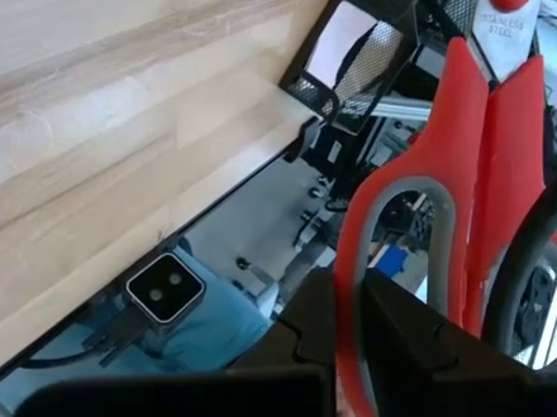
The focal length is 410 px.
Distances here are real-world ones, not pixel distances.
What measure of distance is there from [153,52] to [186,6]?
0.03 m

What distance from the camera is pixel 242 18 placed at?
23.3 cm

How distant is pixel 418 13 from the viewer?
344mm

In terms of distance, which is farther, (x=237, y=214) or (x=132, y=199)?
(x=237, y=214)

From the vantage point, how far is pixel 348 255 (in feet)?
0.30

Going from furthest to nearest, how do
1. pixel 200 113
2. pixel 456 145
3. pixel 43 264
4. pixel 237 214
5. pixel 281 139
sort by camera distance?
1. pixel 237 214
2. pixel 281 139
3. pixel 200 113
4. pixel 43 264
5. pixel 456 145

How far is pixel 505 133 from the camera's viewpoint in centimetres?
10.0

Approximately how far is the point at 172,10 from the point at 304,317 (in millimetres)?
167

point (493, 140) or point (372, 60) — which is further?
point (372, 60)

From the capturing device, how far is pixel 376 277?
0.320 feet

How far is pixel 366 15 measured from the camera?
0.34 meters

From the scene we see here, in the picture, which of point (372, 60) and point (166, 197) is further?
point (372, 60)

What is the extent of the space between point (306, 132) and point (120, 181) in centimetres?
23.4

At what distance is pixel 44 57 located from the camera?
0.514ft

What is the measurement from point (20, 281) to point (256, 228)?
3.30 meters

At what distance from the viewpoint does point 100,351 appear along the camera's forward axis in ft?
0.94

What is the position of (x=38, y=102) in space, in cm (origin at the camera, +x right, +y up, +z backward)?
(-9.3, 4.1, -16.6)

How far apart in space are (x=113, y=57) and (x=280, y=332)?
6.15 inches

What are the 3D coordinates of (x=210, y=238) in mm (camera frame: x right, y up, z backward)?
(-453, -203, -2829)

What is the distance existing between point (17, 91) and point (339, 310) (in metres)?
0.14

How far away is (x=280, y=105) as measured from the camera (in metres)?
0.35

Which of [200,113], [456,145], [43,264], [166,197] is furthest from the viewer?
[166,197]

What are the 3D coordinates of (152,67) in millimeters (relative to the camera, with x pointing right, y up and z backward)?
(-60, 68, -202)
